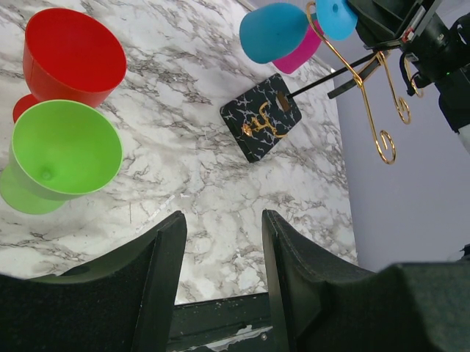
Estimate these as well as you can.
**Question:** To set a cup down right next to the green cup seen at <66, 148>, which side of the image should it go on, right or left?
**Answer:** left

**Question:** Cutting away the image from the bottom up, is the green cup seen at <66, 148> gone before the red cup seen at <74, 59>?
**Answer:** yes

